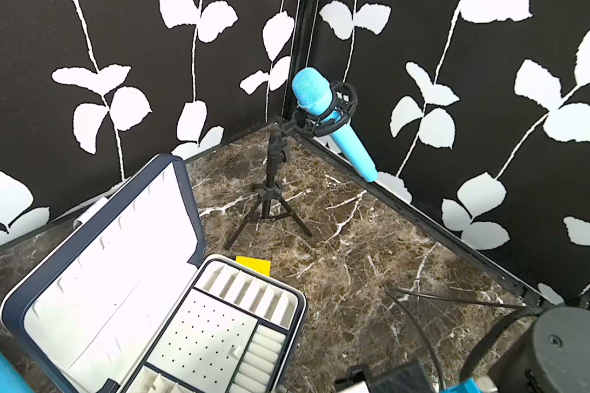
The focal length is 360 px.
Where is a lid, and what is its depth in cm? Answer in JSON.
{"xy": [84, 312], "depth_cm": 34.8}
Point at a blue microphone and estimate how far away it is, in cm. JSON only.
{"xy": [310, 89], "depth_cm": 48.1}
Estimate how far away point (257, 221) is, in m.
0.69
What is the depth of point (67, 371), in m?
0.34
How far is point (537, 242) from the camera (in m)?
0.67
